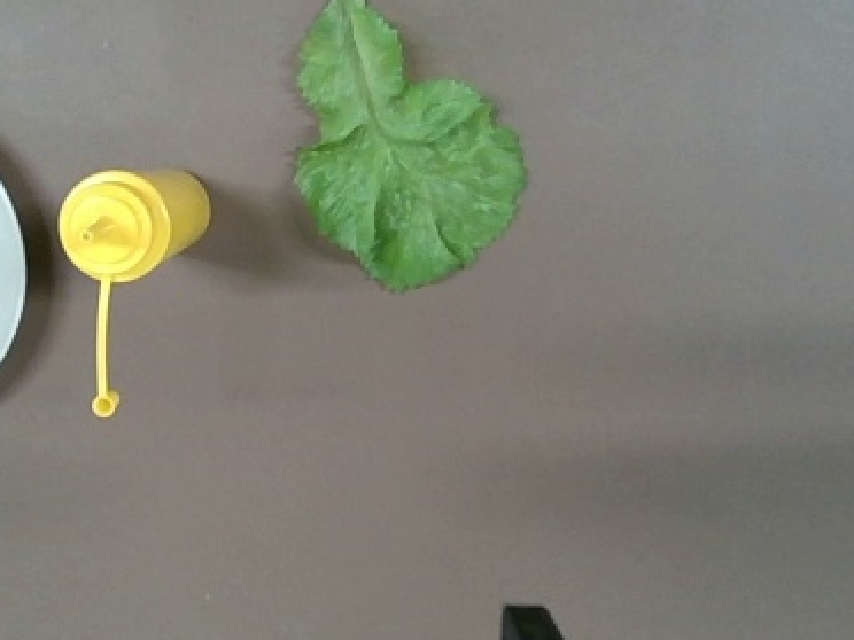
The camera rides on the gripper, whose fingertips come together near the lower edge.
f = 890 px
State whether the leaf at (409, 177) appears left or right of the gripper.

Right

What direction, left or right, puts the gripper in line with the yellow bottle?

Left

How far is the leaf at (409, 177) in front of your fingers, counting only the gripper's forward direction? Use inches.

13.3 inches

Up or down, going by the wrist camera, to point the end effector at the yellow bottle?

Up

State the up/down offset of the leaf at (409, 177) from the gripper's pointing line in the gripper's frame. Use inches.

3.5 inches up

